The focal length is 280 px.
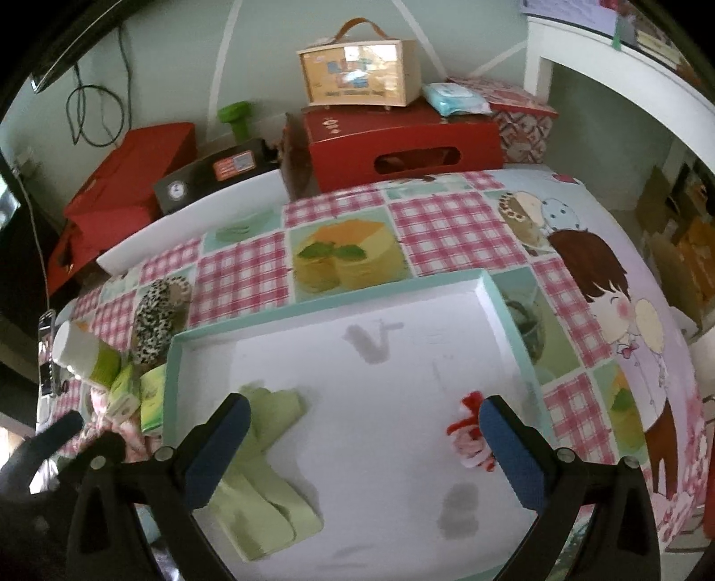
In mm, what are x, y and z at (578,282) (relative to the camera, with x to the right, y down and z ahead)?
(231, -35, 225)

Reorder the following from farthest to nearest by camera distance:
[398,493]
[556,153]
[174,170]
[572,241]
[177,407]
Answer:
[556,153] → [174,170] → [572,241] → [177,407] → [398,493]

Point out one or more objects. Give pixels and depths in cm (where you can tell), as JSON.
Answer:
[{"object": "handle", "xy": [359, 20]}, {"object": "tray", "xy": [402, 358], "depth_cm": 21.2}]

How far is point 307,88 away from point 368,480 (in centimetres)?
60.0

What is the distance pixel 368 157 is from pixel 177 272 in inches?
12.53

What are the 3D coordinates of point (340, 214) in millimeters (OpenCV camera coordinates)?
(-25, -116, 304)

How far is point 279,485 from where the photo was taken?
166mm

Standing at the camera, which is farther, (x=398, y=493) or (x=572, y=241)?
(x=572, y=241)

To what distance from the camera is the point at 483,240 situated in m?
0.266

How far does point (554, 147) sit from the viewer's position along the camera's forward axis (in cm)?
51.5

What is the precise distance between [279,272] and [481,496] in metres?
0.272

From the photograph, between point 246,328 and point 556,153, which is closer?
point 246,328

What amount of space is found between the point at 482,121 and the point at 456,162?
100mm

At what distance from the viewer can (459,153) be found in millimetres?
383

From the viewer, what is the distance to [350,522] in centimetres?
15.4

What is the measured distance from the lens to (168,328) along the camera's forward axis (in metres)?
0.247

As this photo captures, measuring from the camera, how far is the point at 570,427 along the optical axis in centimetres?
16.3

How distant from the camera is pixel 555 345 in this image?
201 mm
